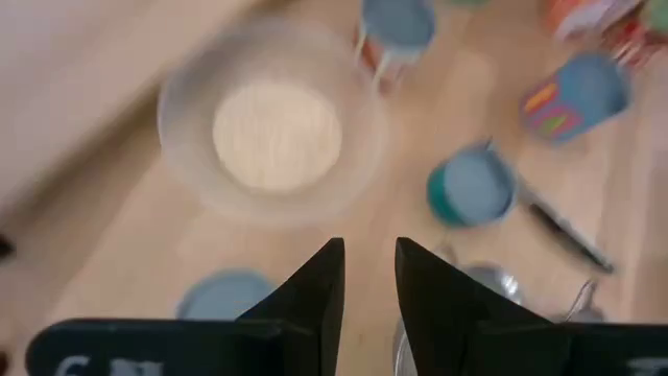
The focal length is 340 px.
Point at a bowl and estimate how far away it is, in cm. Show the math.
Location: (277, 50)
Edges: (209, 46), (346, 207)
Apparent size = sqrt((346 - 209)**2 + (207 - 46)**2) = 211 px
True size ~ 15.4 cm
Depth = focal length * true size / apparent size = 340 * 15.4 / 211 = 24.8 cm
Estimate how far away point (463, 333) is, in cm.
5.9
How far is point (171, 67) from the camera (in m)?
0.228
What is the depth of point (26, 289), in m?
0.217
